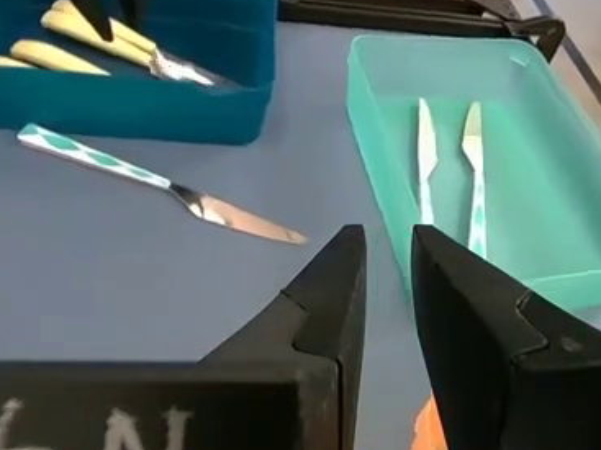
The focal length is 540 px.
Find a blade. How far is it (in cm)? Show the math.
Location: (208, 207)
Opposite edges: (180, 199), (304, 240)
Apparent size = sqrt((304 - 180)^2 + (240 - 199)^2) = 131 px
Actual size: about 9.6 cm
Distance from the camera = focal length * actual size / apparent size = 540 * 9.6 / 131 = 39.6 cm
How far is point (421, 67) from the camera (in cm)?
50.0
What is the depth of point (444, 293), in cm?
8.4
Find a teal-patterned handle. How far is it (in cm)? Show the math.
Location: (41, 139)
Opposite edges: (20, 132), (170, 181)
Apparent size = sqrt((170 - 20)^2 + (181 - 132)^2) = 158 px
Actual size: about 12.1 cm
Distance from the camera = focal length * actual size / apparent size = 540 * 12.1 / 158 = 41.4 cm
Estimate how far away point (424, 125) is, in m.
0.491
